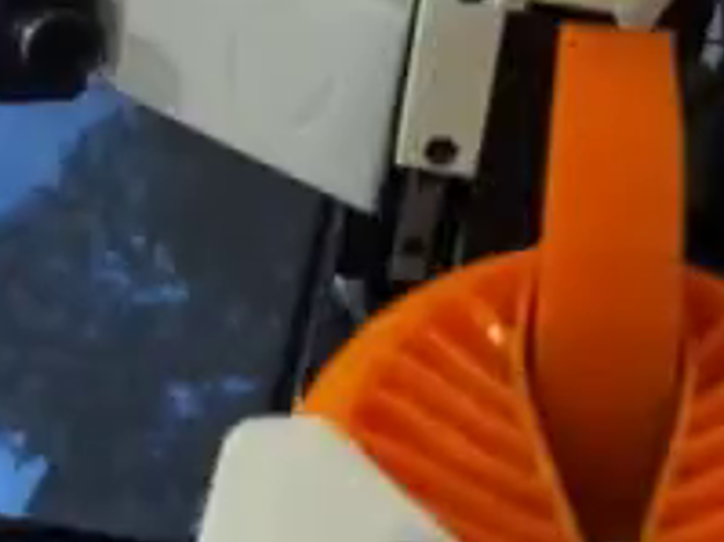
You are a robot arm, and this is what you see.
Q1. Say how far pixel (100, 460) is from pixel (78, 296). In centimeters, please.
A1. Looks like 30.0 centimeters.

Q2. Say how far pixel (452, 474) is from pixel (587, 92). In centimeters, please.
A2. Looks like 5.7 centimeters.

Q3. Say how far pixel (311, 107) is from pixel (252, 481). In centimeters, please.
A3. Looks like 19.7 centimeters.

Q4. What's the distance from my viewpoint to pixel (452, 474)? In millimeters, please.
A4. 162 millimeters from the camera.

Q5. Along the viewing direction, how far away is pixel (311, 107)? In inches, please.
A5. Close to 13.4 inches.

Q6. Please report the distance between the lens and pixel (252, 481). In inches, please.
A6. Pixel (252, 481) sits about 6.1 inches away.

